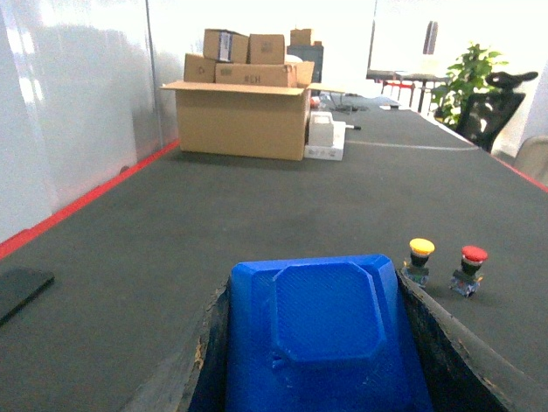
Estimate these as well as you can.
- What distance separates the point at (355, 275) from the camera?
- About 0.082 m from the camera.
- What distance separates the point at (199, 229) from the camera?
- About 0.780 m from the camera.
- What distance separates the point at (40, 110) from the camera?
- About 0.792 m from the camera.
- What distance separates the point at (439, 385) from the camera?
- About 0.069 m from the camera.
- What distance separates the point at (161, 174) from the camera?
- About 1.099 m from the camera.
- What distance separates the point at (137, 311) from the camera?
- About 0.533 m from the camera.
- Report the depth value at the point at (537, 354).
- About 0.470 m.
